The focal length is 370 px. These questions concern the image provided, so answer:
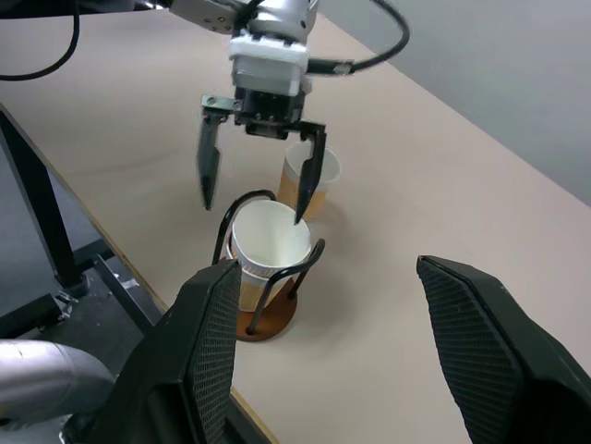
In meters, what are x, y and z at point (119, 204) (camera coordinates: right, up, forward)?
(-0.199, 0.024, 0.429)

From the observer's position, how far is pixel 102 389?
0.565 m

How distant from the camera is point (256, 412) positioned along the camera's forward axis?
341mm

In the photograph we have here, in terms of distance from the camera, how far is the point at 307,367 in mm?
377

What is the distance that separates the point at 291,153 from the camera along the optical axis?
44.8 centimetres

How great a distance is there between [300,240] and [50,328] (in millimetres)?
1036

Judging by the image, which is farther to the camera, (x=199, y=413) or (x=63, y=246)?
(x=63, y=246)

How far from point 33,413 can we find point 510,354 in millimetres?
574

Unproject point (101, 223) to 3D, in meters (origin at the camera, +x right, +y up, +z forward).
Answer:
(-0.210, 0.002, 0.408)

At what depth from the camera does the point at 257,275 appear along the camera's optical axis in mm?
310

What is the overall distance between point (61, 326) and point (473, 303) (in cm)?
124.4

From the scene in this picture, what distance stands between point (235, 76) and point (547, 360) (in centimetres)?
22.8

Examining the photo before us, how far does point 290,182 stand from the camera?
43.5 cm

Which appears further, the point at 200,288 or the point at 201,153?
the point at 201,153

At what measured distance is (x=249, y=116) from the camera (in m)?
0.291

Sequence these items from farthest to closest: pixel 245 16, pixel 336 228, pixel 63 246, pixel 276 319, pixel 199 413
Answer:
1. pixel 63 246
2. pixel 336 228
3. pixel 276 319
4. pixel 245 16
5. pixel 199 413

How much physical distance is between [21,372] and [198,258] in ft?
0.810

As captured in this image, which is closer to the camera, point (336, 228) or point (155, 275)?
point (155, 275)

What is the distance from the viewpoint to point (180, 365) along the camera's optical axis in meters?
0.061

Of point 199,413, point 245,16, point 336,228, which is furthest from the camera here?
point 336,228

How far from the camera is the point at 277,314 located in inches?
15.27

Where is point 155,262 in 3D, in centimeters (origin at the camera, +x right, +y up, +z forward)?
(-14.5, -4.0, 39.7)
